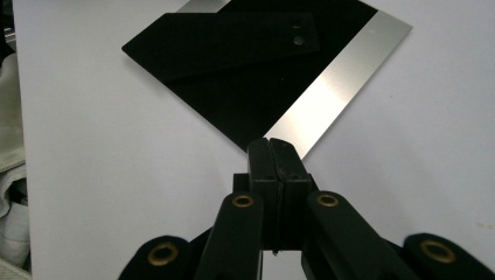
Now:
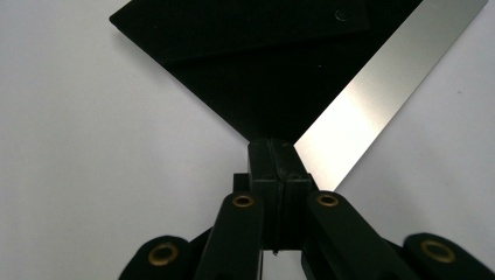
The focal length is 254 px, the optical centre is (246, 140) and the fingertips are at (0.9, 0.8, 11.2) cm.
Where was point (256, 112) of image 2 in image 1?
[234, 117]
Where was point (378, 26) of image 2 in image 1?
[327, 47]
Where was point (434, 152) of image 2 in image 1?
[371, 142]
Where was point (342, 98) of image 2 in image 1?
[299, 102]
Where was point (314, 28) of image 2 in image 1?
[278, 50]
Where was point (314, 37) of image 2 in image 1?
[278, 57]
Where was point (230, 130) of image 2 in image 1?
[215, 130]
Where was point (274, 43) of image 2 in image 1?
[247, 63]
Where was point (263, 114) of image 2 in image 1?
[240, 118]
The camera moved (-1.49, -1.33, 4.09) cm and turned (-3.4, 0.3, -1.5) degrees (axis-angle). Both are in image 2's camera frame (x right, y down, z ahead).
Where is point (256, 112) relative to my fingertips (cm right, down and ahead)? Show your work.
Same point in image 1: (234, 117)
Lens distortion: small
Corrected for the turn = (234, 117) rotated by (3.4, -0.3, 1.5) degrees = (233, 101)
Disparity in x = 233 - 256 = -23 px
Pixels from centre = 233 - 246 = -13 px
Depth = (focal length * move right - pixels from centre * move ahead) / disparity = (254 * (-1.49) - (-13) * 4.09) / (-23) = (-378.46 - (-53.17)) / (-23) = -325.29 / (-23) = 14.1 cm
Right of the camera = (x - centre x) * depth / focal length = (256 - 246) * 14.1 / 254 = 0.6 cm
Down from the camera = (y - centre y) * depth / focal length = (112 - 140) * 14.1 / 254 = -1.6 cm
Offset = (right, down, depth) - fingertips = (0.6, -1.6, 14.1) - (0.9, 0.8, 11.2) = (-0.3, -2.4, 2.9) cm
Is that point where the fingertips would close? no
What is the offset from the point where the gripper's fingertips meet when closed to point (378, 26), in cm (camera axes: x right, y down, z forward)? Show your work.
Same point in image 1: (327, 47)
Lens distortion: small
Corrected for the turn = (327, 47) rotated by (3.4, -0.3, 1.5) degrees = (330, 32)
Disparity in x = 330 - 378 = -48 px
Pixels from centre = 330 - 246 = 84 px
Depth = (focal length * move right - pixels from centre * move ahead) / disparity = (254 * (-1.49) - 84 * 4.09) / (-48) = (-378.46 - 343.56) / (-48) = -722.02 / (-48) = 15.0 cm
Right of the camera = (x - centre x) * depth / focal length = (378 - 246) * 15.0 / 254 = 7.8 cm
Down from the camera = (y - centre y) * depth / focal length = (26 - 140) * 15.0 / 254 = -6.7 cm
Offset = (right, down, depth) - fingertips = (7.8, -6.7, 15.0) - (0.9, 0.8, 11.2) = (6.9, -7.5, 3.8) cm
Is that point where the fingertips would close? no
